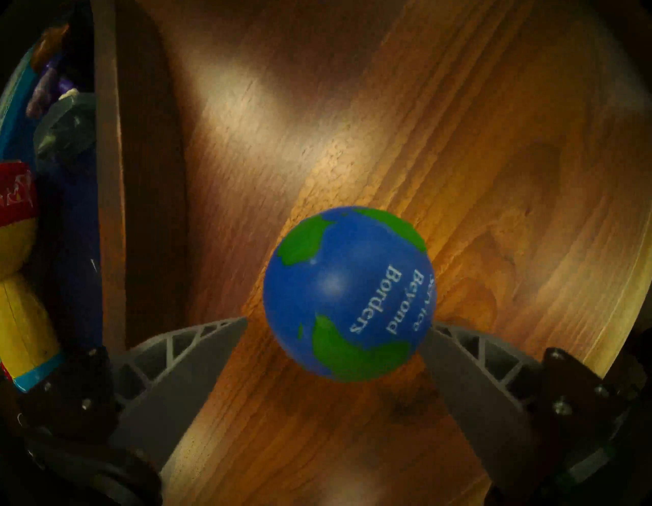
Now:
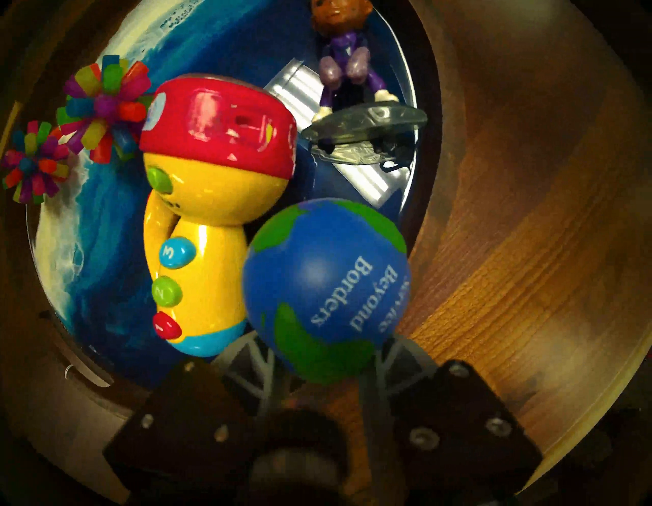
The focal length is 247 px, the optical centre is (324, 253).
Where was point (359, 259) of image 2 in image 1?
moved
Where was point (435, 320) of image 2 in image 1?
hidden
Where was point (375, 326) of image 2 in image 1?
on the gripper
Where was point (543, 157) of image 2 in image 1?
[331, 57]
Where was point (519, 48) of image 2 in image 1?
out of view
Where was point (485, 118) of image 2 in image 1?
[231, 47]
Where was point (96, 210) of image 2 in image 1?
out of view
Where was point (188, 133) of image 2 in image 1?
out of view
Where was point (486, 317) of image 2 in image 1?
hidden
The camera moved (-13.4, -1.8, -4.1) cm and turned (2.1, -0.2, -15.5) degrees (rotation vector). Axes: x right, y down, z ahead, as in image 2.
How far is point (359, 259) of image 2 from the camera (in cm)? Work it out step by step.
In image 1: it moved, so can't triangulate
Depth ≈ 7.3 cm
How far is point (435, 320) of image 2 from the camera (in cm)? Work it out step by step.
In image 1: hidden, so can't triangulate
Depth ≈ 17.7 cm
